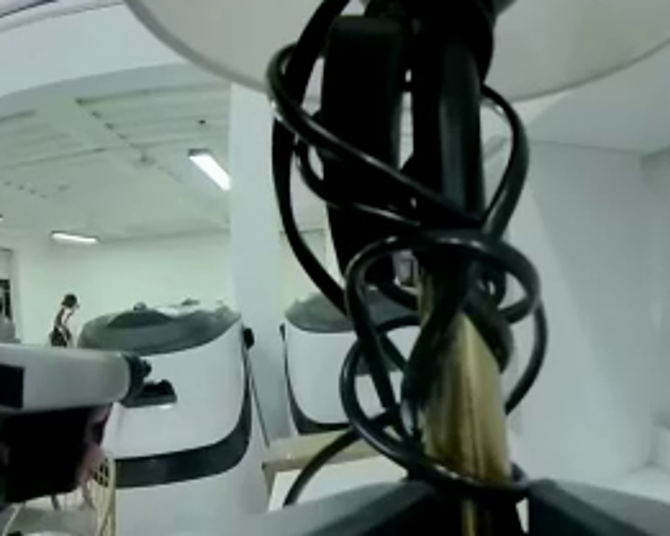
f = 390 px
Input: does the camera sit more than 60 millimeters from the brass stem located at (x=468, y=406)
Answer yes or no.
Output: Yes
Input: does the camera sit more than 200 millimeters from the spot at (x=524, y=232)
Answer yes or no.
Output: Yes
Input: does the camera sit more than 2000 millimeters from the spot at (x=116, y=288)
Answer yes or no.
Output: Yes
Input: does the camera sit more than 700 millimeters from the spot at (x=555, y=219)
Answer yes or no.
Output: No
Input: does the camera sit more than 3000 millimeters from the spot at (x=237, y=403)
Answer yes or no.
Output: No
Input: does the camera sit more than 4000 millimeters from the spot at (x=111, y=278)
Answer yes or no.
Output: Yes
